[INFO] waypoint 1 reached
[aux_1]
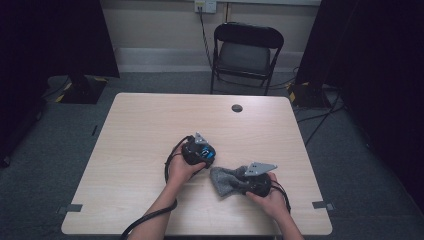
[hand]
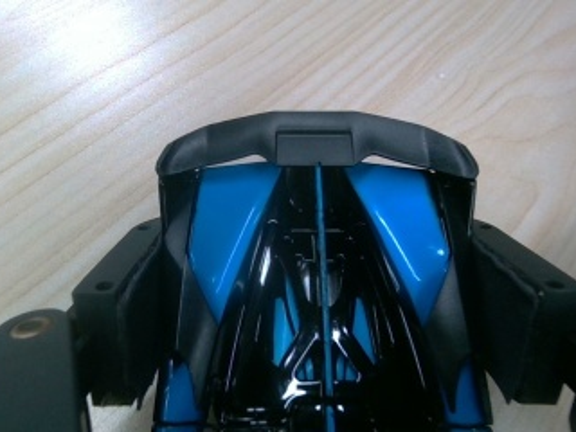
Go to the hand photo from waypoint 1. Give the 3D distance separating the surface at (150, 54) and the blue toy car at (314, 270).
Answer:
11.3 centimeters.
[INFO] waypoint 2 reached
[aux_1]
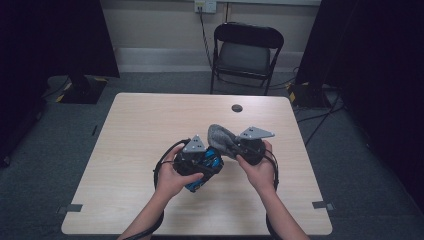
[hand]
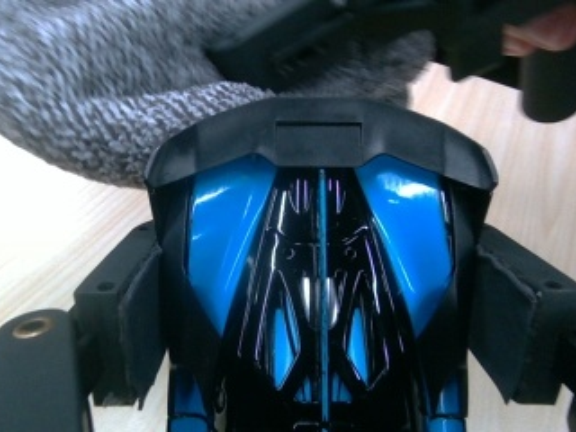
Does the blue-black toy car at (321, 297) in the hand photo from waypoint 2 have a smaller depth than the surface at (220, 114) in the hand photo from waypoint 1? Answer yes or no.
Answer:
Yes.
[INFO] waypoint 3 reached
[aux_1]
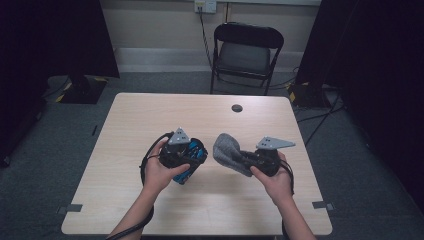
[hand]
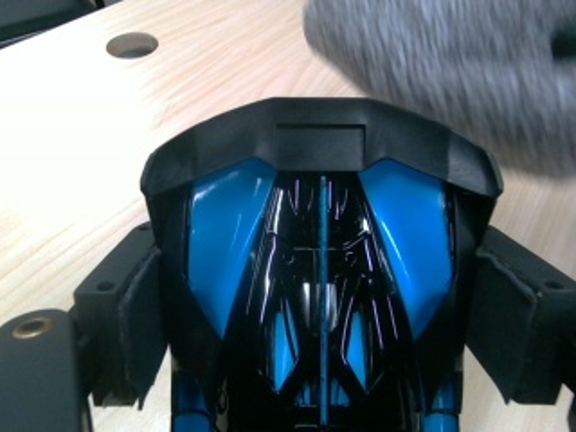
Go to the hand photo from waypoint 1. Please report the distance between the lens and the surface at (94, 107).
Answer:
13.1 centimeters.
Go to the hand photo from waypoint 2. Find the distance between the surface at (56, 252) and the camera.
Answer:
22.4 centimeters.
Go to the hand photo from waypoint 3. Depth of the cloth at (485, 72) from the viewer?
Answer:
12.1 centimeters.
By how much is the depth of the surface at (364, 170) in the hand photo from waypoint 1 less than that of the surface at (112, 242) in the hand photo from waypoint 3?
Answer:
15.7 centimeters.
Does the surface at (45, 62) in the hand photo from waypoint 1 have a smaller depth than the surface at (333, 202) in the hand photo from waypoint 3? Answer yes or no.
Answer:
No.
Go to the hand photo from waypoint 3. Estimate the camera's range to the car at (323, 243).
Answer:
7.2 centimeters.
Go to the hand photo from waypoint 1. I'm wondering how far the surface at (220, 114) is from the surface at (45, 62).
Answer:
7.0 centimeters.
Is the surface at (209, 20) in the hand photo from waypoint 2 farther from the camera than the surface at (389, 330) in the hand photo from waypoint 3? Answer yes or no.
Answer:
Yes.
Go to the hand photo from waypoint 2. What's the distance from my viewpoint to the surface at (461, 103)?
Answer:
36.8 centimeters.
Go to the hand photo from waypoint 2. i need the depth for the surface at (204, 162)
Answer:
7.6 centimeters.
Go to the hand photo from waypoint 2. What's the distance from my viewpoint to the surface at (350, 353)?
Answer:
7.4 centimeters.
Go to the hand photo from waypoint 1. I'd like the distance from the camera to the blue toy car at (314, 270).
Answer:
7.5 centimeters.
